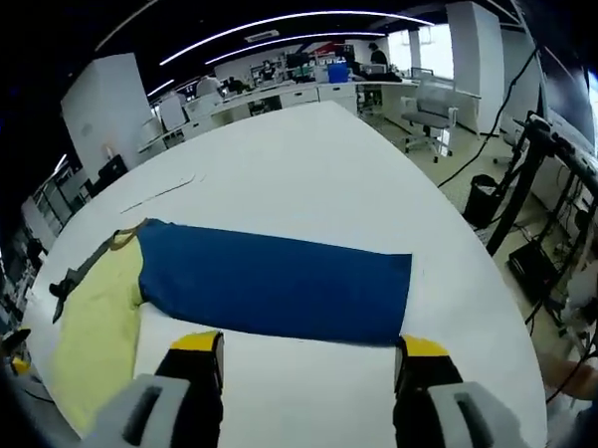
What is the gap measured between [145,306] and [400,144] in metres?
2.57

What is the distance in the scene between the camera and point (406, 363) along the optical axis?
0.07 metres

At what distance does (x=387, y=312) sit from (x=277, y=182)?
0.865 ft

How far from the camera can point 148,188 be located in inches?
21.09

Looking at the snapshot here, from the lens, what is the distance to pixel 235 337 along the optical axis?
162 millimetres

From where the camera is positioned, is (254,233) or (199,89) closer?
(254,233)

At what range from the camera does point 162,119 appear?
1896 mm

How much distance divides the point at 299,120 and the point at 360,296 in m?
0.61

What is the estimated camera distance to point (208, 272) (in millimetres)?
221

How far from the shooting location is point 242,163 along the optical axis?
445 mm

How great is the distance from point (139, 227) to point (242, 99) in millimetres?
2487

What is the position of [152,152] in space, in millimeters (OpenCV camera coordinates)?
(-2026, -1026, 2283)

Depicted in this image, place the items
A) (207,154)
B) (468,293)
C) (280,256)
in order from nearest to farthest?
(468,293) < (280,256) < (207,154)

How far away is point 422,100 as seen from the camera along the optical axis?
1.79 metres

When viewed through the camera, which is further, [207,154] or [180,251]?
[207,154]

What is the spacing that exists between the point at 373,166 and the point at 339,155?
0.07m

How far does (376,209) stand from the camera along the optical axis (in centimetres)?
24.5

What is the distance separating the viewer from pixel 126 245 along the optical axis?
0.32m

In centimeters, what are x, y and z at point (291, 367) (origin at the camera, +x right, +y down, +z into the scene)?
(-0.7, 11.1, 13.5)

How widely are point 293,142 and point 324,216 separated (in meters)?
0.29

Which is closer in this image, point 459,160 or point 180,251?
point 180,251

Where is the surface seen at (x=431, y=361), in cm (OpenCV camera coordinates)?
(5.8, 5.9, 6.3)

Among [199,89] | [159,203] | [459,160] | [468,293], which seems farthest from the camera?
[199,89]
